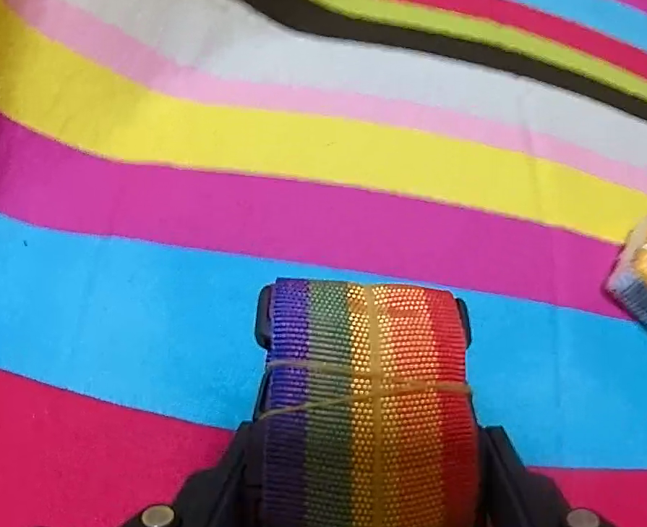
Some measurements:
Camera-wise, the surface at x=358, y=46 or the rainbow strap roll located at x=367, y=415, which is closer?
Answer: The rainbow strap roll located at x=367, y=415
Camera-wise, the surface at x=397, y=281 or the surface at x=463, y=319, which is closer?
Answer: The surface at x=463, y=319
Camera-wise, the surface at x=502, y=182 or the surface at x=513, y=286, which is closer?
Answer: The surface at x=513, y=286
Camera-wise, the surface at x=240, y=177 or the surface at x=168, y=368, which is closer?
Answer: The surface at x=168, y=368
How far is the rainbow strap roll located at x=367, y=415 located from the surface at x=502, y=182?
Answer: 5.6 inches
